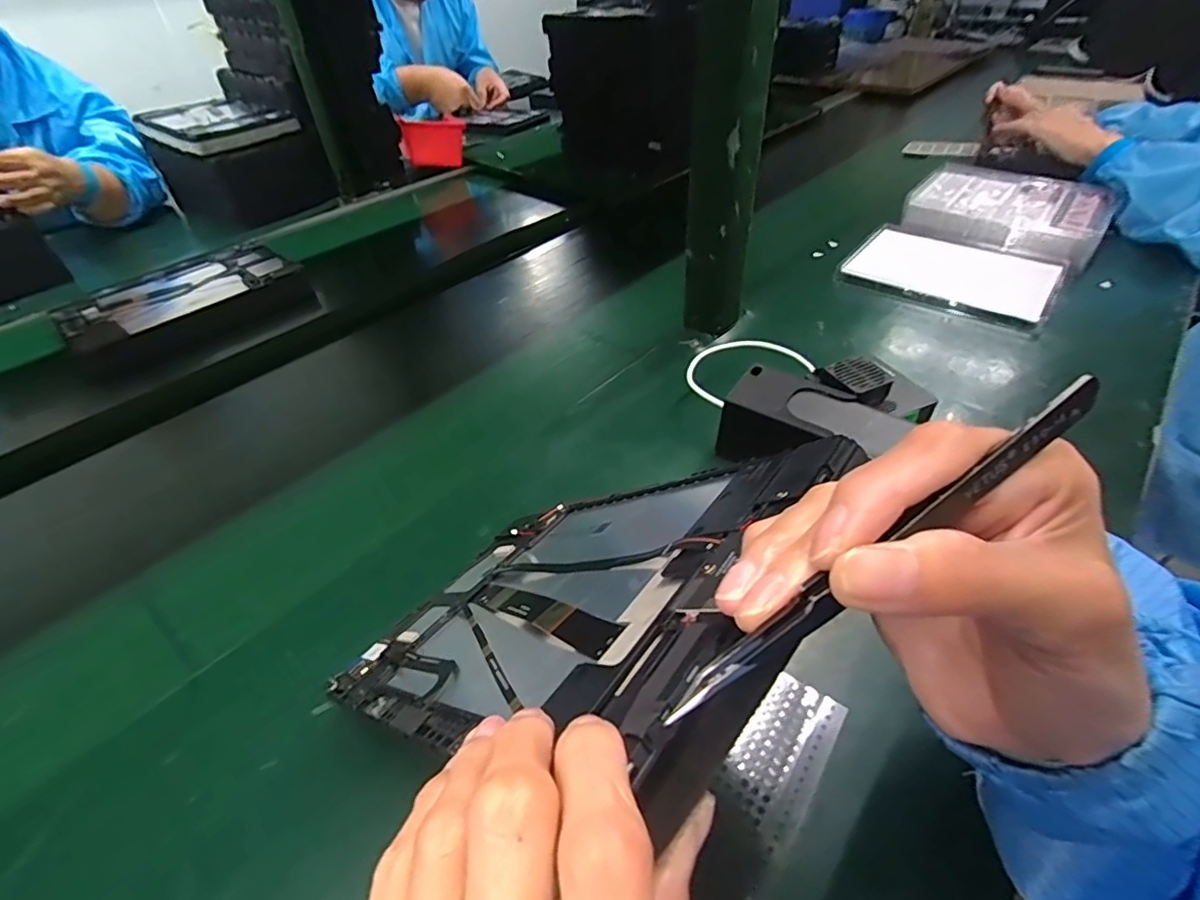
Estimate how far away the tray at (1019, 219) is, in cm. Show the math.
Edge pixels: (914, 187), (1103, 238)
Actual size across the line of sight ~ 25.1 cm
Apparent size = sqrt((1103 - 914)**2 + (238 - 187)**2) = 196 px
Focal length ~ 570 px
Distance from the camera = focal length * actual size / apparent size = 570 * 25.1 / 196 = 73.0 cm
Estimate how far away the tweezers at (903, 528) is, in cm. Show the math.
Edge pixels: (667, 715), (1096, 394)
Actual size across the line of sight ~ 11.7 cm
Apparent size = sqrt((1096 - 667)**2 + (715 - 394)**2) = 536 px
Distance from the camera = focal length * actual size / apparent size = 570 * 11.7 / 536 = 12.4 cm
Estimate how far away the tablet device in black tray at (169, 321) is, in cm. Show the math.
Edge pixels: (70, 357), (298, 265)
Actual size across the line of sight ~ 30.6 cm
Apparent size = sqrt((298 - 70)**2 + (357 - 265)**2) = 246 px
Distance from the camera = focal length * actual size / apparent size = 570 * 30.6 / 246 = 70.9 cm
